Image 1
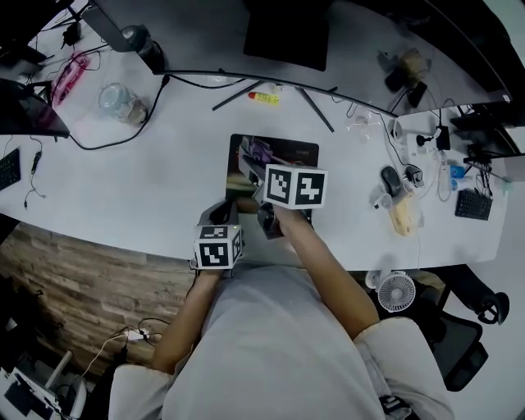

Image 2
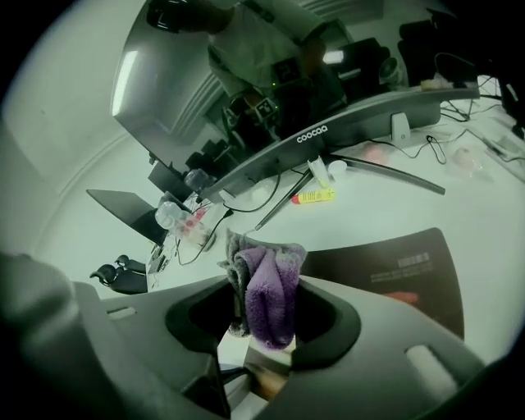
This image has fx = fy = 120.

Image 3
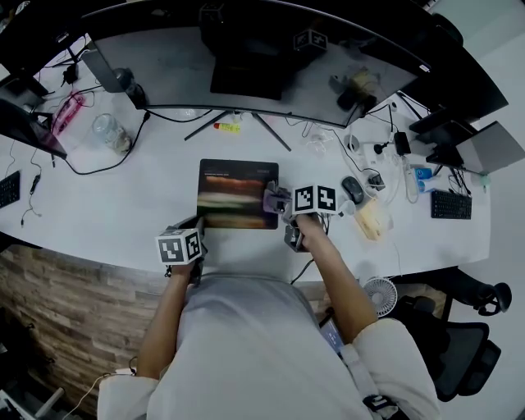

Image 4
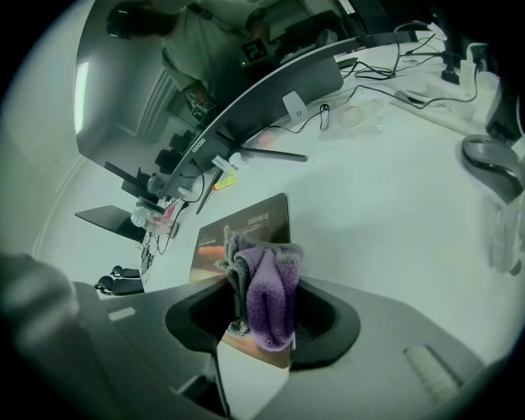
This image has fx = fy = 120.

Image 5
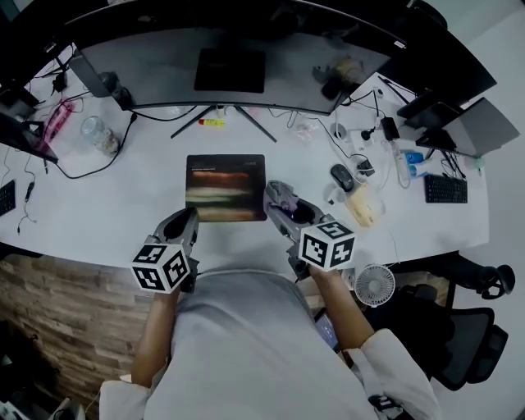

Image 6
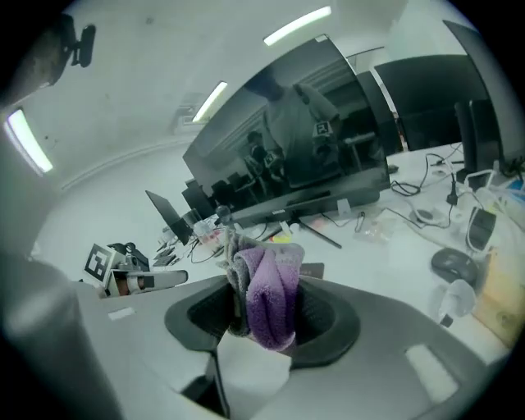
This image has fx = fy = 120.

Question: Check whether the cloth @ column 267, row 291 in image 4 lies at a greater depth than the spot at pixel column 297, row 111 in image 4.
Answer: No.

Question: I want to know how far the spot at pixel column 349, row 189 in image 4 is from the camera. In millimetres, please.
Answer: ~113 millimetres.

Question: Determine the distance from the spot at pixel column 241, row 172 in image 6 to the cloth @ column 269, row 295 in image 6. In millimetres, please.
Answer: ~354 millimetres.

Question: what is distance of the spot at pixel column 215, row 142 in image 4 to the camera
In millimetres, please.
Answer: ~278 millimetres.

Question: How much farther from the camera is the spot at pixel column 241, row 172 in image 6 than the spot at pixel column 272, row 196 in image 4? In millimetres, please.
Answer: 192 millimetres.

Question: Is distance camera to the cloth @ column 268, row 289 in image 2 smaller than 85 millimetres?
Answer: Yes.

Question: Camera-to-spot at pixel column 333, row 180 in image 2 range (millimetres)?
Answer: ~211 millimetres.

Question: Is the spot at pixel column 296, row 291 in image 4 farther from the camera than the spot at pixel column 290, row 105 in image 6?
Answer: No.

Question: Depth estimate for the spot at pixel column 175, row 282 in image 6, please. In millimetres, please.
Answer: ~197 millimetres.

